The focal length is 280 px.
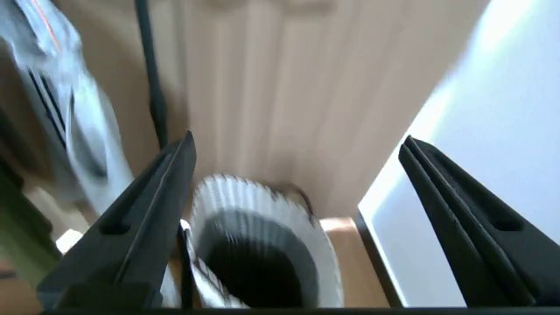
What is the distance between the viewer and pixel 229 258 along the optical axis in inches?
40.89

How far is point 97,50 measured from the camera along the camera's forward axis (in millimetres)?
637

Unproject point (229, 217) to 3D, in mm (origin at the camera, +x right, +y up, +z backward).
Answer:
(-180, -214, -1015)

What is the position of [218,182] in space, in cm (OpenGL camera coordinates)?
(-20.3, -8.1, -93.6)

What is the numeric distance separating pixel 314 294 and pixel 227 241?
37.4 cm

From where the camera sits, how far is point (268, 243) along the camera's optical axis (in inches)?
40.19

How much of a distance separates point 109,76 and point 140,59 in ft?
0.323

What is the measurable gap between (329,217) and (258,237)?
47.5 cm

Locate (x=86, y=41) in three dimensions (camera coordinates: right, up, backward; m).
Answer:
(-0.428, 0.257, -0.614)

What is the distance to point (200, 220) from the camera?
94.2 centimetres

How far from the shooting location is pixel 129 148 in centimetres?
85.8

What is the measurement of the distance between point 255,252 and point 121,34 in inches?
31.66

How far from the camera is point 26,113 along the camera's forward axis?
0.659 meters

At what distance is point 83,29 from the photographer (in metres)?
0.595

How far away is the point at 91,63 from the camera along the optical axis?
2.135 feet

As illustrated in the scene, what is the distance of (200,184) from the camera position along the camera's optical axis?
39.68 inches

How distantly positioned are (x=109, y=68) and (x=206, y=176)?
0.451m
